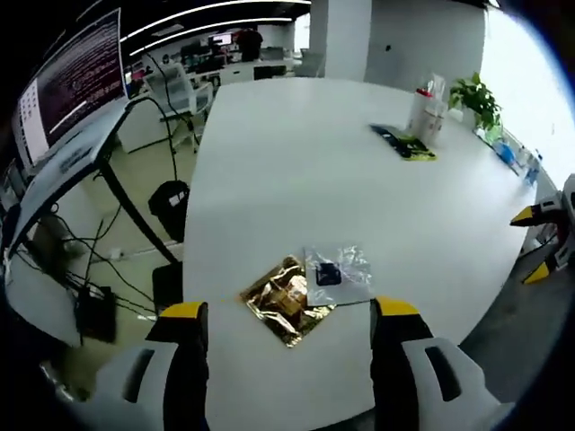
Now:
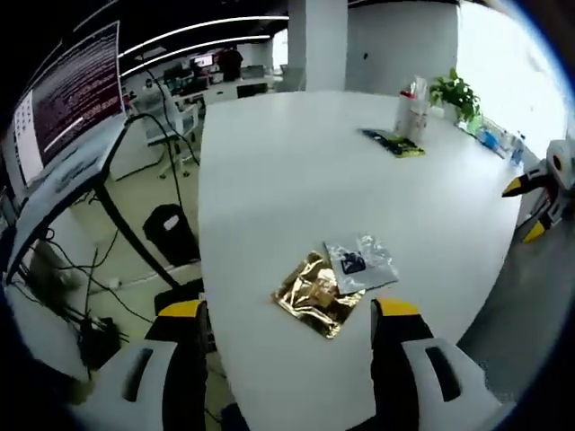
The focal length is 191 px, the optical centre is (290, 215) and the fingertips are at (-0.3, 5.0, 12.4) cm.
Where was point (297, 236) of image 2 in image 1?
[282, 236]
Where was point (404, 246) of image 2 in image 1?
[392, 262]
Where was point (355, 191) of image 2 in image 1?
[350, 194]
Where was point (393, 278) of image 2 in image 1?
[367, 297]
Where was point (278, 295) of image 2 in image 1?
[246, 295]
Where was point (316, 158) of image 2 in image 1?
[317, 153]
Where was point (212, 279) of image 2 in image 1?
[190, 269]
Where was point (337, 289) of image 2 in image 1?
[305, 300]
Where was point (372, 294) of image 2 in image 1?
[343, 309]
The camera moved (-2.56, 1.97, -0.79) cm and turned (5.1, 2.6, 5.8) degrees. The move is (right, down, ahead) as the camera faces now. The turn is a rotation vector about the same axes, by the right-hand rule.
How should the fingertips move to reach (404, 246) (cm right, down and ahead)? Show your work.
Same point in image 1: (392, 262)
Lens distortion: large, but it mostly cancels out here
Corrected for the turn = (392, 262) rotated by (-5.1, -2.6, -5.8) degrees = (388, 269)
Parallax in y = 269 - 246 = 23 px
Pixels from centre = 269 - 215 = 54 px
Depth = (focal length · move down - pixels from centre · move ahead) / parallax = (191 · 1.97 - 54 · (-0.79)) / 23 = (376.27 - (-42.66)) / 23 = 418.93 / 23 = 18.2 cm
Right of the camera ≈ 12.6 cm
Down from the camera ≈ 3.4 cm
Offset = (right, down, depth) - fingertips = (12.6, 3.4, 18.2) - (-0.3, 5.0, 12.4) = (12.9, -1.6, 5.8) cm
Between the fingers? no
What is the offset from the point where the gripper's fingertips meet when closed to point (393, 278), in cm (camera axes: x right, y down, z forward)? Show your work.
Same point in image 1: (367, 297)
Lens distortion: large, but it mostly cancels out here
Corrected for the turn = (367, 297) rotated by (-5.1, -2.6, -5.8) degrees = (369, 308)
Parallax in y = 308 - 278 = 30 px
Pixels from centre = 308 - 215 = 93 px
Depth = (focal length · move down - pixels from centre · move ahead) / parallax = (191 · 1.97 - 93 · (-0.79)) / 30 = (376.27 - (-73.47)) / 30 = 449.74 / 30 = 15.0 cm
Right of the camera ≈ 9.4 cm
Down from the camera ≈ 5.8 cm
Offset = (right, down, depth) - fingertips = (9.4, 5.8, 15.0) - (-0.3, 5.0, 12.4) = (9.7, 0.8, 2.6) cm
Between the fingers? no
